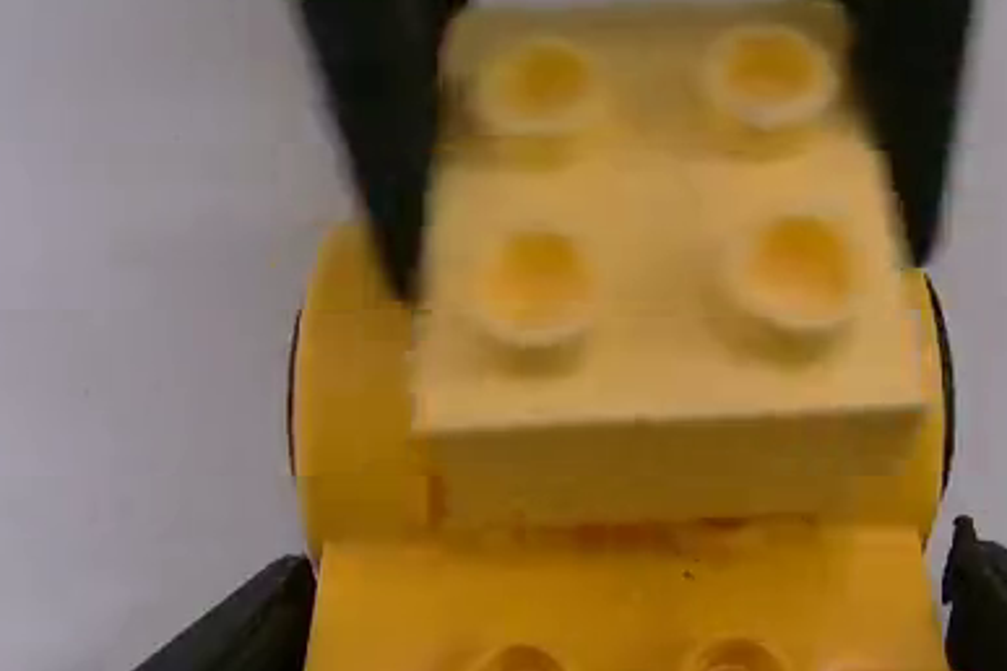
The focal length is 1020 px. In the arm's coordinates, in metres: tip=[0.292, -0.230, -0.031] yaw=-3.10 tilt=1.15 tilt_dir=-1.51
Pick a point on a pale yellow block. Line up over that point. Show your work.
Pale yellow block: pixel (662, 227)
Spot straight below the gripper: (636, 604)
Gap right in the picture: about 0.003 m
Gap up in the picture: about 0.011 m
Picture right, in the arm's axes = (cos(yaw), sin(yaw)) = (cos(-3.10), sin(-3.10)) = (-0.999, -0.042)
Picture up, in the arm's axes = (-sin(yaw), cos(yaw)) = (0.042, -0.999)
Move = gap right * picture right + gap up * picture up = 0.003 * (-0.999, -0.042) + 0.011 * (0.042, -0.999) = (-0.003, -0.011) m
Target = tip + move = (0.292, -0.230) + (-0.003, -0.011) = (0.289, -0.241) m
Length of the move = sqrt((-0.003)^2 + (-0.011)^2) = 0.011 m
Already lined up (within 0.02 m)? 0.011 < 0.02, so yes
